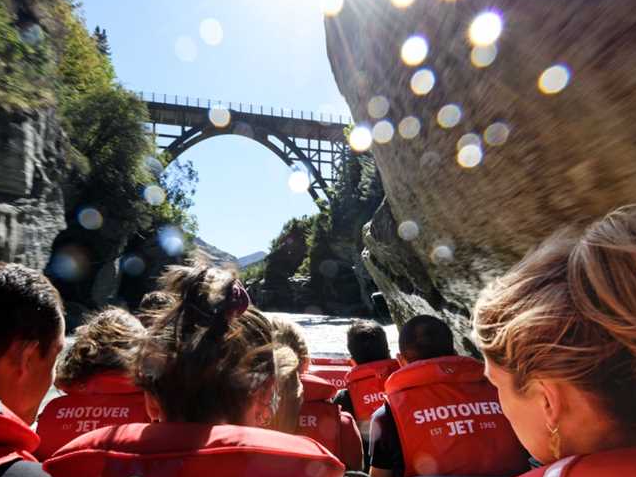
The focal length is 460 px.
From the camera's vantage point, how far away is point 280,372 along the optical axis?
1.51 metres

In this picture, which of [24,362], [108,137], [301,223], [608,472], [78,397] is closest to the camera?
[608,472]

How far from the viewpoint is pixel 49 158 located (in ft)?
37.0

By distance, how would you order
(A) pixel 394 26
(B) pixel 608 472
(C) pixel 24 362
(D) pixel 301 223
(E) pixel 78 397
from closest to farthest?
(B) pixel 608 472, (C) pixel 24 362, (E) pixel 78 397, (A) pixel 394 26, (D) pixel 301 223

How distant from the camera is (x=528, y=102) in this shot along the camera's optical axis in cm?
194

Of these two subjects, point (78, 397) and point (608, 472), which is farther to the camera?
point (78, 397)

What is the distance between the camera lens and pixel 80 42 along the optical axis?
18879 millimetres

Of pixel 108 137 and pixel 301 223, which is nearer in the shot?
pixel 108 137

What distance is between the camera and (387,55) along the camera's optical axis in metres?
2.90

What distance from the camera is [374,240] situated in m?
5.76

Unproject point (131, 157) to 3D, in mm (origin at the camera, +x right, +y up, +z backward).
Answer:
(-7979, 3449, -19034)

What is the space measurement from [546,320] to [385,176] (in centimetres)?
300

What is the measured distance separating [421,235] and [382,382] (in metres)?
1.22

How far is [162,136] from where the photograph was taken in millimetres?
33413

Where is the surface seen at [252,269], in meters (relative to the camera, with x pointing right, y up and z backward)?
(-8.82, -4.15, -60.28)

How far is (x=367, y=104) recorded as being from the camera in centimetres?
346

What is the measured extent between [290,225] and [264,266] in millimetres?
5962

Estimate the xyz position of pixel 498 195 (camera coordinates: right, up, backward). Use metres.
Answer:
(0.93, 0.22, -2.48)

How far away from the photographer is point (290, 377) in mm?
1970

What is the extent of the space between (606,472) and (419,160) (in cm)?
233

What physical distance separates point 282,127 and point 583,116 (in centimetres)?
3658

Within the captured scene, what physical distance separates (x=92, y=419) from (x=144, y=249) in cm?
2384

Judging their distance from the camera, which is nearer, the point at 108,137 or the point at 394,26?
the point at 394,26
